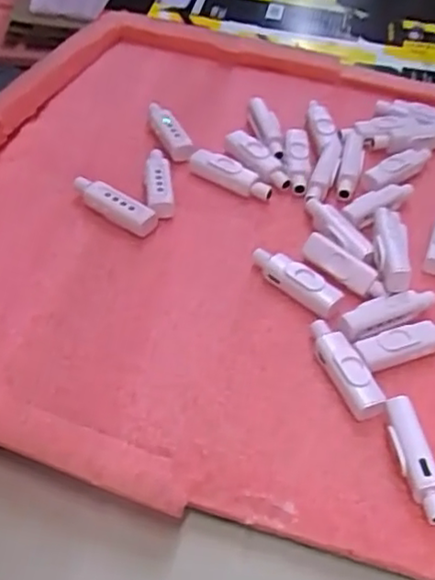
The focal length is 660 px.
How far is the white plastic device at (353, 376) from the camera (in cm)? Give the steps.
Endpoints: (317, 320), (375, 416)
Actual size ≈ 5.4 cm
Size in pixels = sqrt((375 - 317)^2 + (416 - 320)^2) = 112 px
Distance = focal length * actual size / size in pixels = 660 * 5.4 / 112 = 31.8 cm
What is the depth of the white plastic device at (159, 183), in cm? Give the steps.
Endpoints: (154, 149), (163, 219)
Actual size ≈ 4.3 cm
Size in pixels = sqrt((163 - 154)^2 + (219 - 149)^2) = 71 px
Distance = focal length * actual size / size in pixels = 660 * 4.3 / 71 = 40.0 cm
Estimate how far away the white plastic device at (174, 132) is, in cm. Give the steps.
Endpoints: (149, 104), (188, 159)
Actual size ≈ 4.4 cm
Size in pixels = sqrt((188 - 149)^2 + (159 - 104)^2) = 67 px
Distance = focal length * actual size / size in pixels = 660 * 4.4 / 67 = 43.3 cm
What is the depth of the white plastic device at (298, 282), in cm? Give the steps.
Endpoints: (253, 251), (334, 306)
Actual size ≈ 5.3 cm
Size in pixels = sqrt((334 - 253)^2 + (306 - 251)^2) = 98 px
Distance = focal length * actual size / size in pixels = 660 * 5.3 / 98 = 35.7 cm
